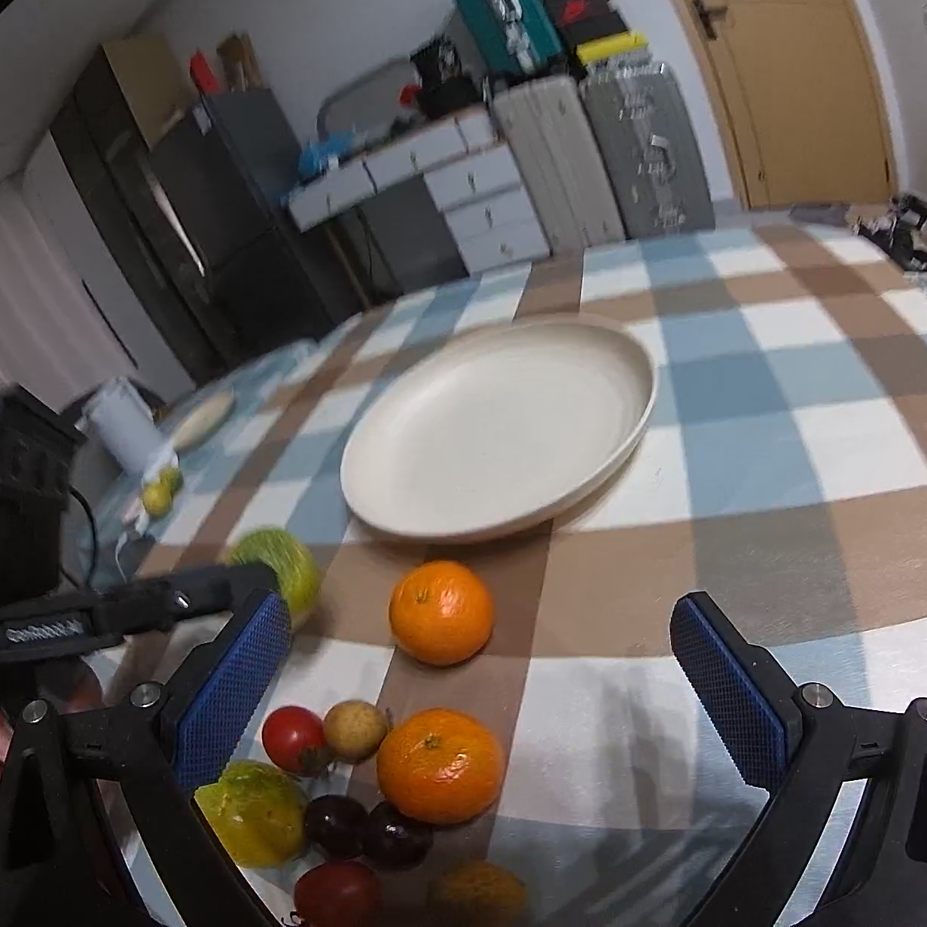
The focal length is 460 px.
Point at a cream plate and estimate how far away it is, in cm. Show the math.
Position in the image: (502, 428)
Edges: (345, 497), (652, 364)
Apparent span = √((652 − 345)² + (497 − 364)²) = 335 px
Physical span ≈ 19.3 cm
Distance from the camera = focal length × physical span ÷ apparent span = 460 × 19.3 ÷ 335 = 26.5 cm
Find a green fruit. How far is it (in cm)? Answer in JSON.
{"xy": [272, 547], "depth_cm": 19.1}
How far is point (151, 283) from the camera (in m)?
2.08
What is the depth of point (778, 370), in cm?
23.5
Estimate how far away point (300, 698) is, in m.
0.20
